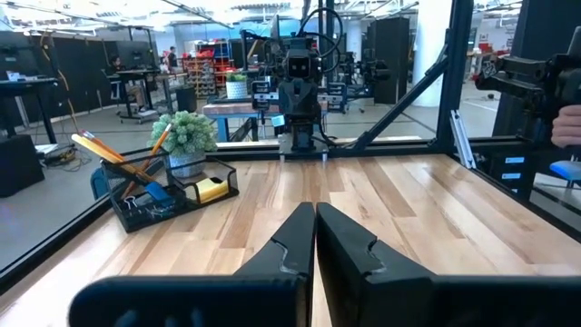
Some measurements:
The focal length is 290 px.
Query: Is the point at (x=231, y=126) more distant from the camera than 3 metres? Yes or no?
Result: no
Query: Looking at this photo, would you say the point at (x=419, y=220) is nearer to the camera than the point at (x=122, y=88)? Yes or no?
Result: yes
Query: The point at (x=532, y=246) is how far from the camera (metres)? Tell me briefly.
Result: The camera is 0.4 metres from the point at (x=532, y=246).
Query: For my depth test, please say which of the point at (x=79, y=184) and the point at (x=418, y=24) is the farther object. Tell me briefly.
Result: That would be the point at (x=418, y=24).
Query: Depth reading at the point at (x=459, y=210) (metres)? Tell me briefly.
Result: Estimated at 0.5 metres.
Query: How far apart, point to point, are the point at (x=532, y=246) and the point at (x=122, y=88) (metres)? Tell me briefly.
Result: Just about 5.1 metres.
